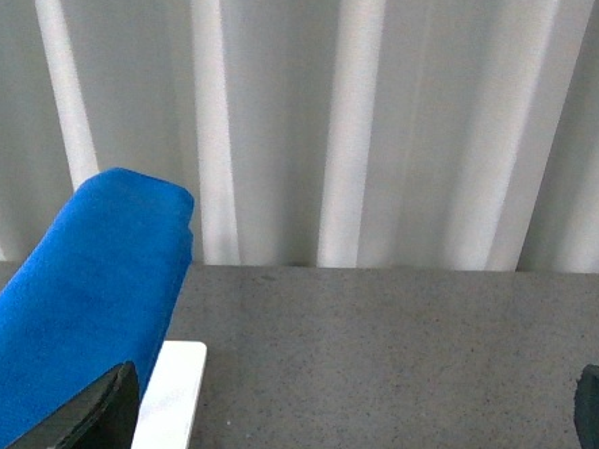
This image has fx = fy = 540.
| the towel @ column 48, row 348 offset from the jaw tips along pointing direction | 13.1 cm |
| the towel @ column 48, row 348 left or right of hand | left |
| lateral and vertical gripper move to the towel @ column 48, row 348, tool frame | left 13.2 cm, then down 9.2 cm |
